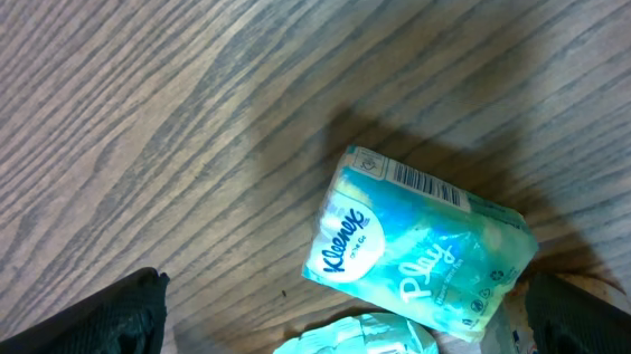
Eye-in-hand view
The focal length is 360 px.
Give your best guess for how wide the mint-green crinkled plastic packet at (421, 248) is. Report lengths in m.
Roughly 0.074 m.

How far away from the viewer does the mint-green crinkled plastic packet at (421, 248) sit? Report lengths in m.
Maybe 0.127 m.

